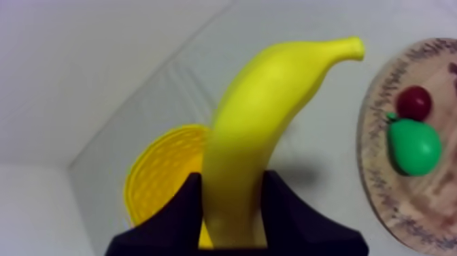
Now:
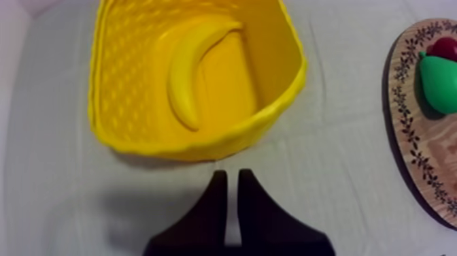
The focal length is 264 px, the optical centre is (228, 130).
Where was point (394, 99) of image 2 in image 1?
[370, 178]
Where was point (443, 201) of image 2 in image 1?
[430, 243]
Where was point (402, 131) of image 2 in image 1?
[381, 203]
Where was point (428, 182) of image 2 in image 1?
[414, 234]
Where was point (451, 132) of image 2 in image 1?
[433, 177]
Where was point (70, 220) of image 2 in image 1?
out of view
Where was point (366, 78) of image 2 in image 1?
[343, 163]
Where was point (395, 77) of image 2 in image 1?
[367, 154]
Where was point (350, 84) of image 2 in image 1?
[330, 175]
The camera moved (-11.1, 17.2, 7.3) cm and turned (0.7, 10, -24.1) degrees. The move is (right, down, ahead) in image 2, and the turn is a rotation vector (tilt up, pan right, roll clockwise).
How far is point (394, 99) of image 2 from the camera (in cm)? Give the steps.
In image 1: (370, 178)
Lens distortion: too large to triangulate
Depth ~ 27.8 cm
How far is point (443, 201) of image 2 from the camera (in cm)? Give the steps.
In image 1: (430, 243)
Lens distortion: too large to triangulate
Depth ~ 23.0 cm
